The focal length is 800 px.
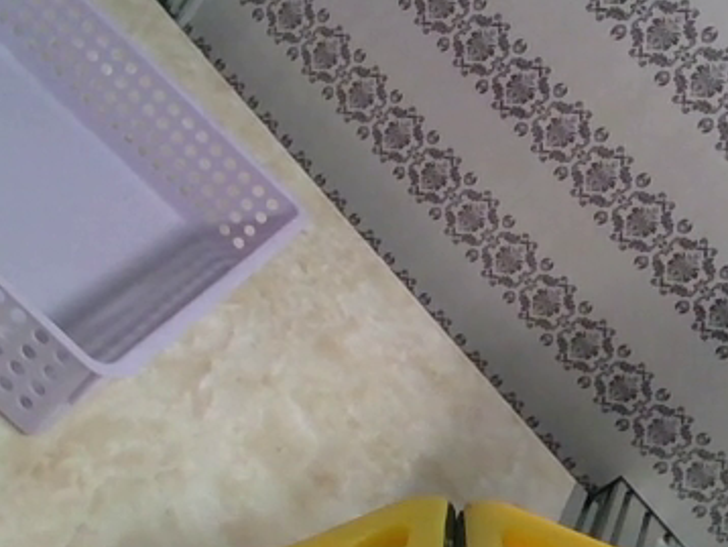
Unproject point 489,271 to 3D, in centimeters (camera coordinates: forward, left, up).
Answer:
(84.5, -13.4, 0.2)

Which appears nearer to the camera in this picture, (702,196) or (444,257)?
(702,196)

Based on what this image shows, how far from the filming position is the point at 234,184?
623 mm

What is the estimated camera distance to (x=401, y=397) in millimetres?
685

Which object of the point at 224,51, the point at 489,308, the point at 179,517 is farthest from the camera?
the point at 224,51

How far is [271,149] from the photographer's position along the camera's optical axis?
2.672 feet

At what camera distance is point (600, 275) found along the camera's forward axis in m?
0.791

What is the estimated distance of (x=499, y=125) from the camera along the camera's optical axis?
800 millimetres

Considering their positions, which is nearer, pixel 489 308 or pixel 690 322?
pixel 690 322

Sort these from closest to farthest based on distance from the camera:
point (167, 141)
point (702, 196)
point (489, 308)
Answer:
point (167, 141) → point (702, 196) → point (489, 308)

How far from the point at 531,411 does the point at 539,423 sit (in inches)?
0.63

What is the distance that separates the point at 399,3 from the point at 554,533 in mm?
797

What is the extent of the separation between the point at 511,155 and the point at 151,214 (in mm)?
364

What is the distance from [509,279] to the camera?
0.837 m

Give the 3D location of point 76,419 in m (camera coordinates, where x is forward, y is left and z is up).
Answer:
(0.478, 0.163, -0.083)

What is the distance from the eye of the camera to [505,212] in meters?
0.821

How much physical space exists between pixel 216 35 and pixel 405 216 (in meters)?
0.303

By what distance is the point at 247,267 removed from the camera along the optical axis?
52.9 centimetres

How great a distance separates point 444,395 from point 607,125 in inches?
11.87

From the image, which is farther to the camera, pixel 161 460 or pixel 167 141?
pixel 167 141

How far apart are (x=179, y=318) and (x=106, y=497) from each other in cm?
10.4

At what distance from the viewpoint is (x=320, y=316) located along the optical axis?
0.687 meters

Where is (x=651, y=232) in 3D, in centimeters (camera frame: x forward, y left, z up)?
(75.6, -28.1, 4.0)
